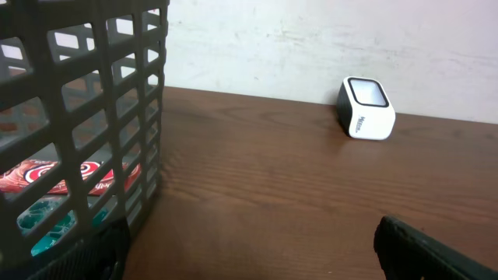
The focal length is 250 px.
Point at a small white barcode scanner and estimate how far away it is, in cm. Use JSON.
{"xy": [366, 111], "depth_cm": 47.0}
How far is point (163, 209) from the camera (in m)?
0.30
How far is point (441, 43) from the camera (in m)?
0.55
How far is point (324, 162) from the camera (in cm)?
41.6
